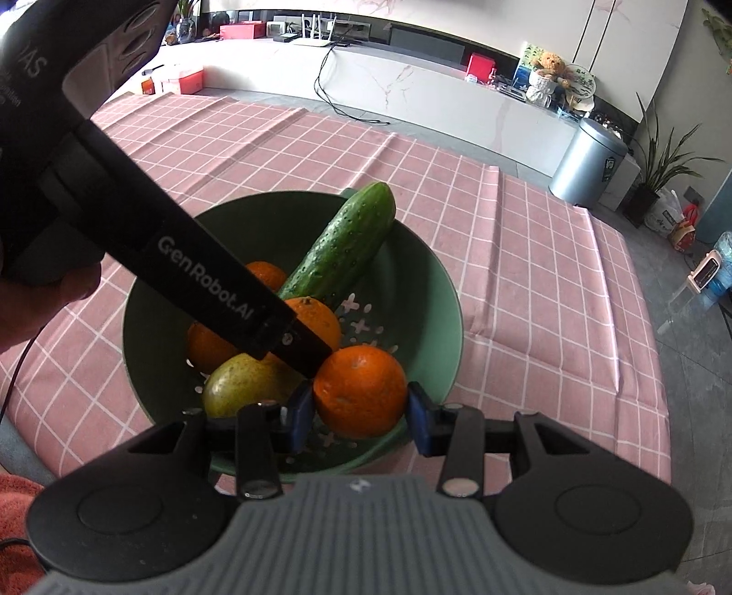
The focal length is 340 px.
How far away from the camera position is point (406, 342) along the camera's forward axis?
23.8 cm

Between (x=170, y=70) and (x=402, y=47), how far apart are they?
1.314 m

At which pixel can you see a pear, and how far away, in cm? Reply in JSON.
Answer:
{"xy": [243, 382], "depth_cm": 16.3}

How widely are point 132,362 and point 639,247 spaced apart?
1.875 m

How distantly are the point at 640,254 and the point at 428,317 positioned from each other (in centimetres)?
164.2

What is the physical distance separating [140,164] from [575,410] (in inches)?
23.37

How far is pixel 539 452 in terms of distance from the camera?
0.214 ft

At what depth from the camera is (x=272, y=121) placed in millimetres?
478

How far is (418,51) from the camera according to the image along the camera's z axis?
1.421 metres

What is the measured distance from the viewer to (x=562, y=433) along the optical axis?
7.3 cm

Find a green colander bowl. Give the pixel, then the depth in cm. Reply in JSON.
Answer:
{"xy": [421, 284], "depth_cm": 22.4}

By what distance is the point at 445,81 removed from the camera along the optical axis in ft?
4.193

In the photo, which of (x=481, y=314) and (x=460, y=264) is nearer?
(x=481, y=314)

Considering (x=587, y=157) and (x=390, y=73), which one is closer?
(x=587, y=157)

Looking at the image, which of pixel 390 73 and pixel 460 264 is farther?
pixel 390 73

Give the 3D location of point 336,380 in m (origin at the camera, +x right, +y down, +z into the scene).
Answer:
(-0.009, 0.026, 0.124)

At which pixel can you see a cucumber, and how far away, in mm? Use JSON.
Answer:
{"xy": [343, 243], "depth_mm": 206}

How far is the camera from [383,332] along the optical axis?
26.1 cm

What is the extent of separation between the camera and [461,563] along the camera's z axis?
0.037m

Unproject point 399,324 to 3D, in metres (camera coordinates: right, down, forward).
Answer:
(0.028, 0.011, 0.247)
